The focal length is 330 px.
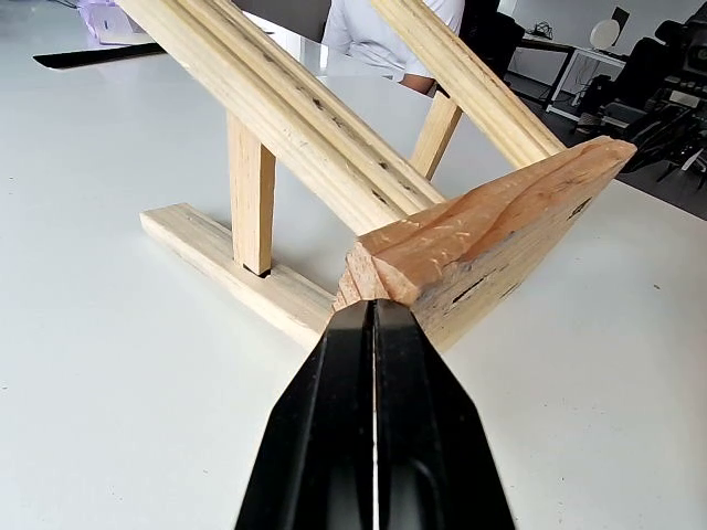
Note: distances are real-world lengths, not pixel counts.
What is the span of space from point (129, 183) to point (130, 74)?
1.016 feet

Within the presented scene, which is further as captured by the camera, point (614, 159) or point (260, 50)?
point (614, 159)

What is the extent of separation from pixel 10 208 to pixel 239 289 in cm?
19.3

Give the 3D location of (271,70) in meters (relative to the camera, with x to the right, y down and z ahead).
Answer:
(-0.042, -0.098, 0.151)

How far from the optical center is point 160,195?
0.294 meters

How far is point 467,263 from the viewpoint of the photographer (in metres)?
0.111

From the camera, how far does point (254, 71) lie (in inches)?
5.89

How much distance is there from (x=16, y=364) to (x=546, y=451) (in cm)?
29.6

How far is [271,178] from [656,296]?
40.1 cm

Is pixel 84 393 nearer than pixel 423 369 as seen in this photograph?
No

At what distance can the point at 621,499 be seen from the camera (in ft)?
0.618

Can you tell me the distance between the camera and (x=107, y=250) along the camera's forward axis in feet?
0.785

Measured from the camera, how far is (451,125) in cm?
26.1

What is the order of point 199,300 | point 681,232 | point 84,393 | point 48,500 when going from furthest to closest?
point 681,232, point 199,300, point 84,393, point 48,500

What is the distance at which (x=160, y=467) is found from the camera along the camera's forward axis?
6.11 inches

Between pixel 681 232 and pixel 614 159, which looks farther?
pixel 681 232

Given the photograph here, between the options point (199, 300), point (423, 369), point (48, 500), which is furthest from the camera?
point (199, 300)

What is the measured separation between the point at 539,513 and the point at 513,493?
0.049 feet

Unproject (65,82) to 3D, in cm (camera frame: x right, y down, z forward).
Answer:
(-38.2, -26.1, 42.1)

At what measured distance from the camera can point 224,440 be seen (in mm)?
169

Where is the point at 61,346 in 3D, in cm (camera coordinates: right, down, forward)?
(-16.7, 3.2, 18.4)

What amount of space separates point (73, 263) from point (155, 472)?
0.521ft

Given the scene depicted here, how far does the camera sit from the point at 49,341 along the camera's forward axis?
7.27 inches
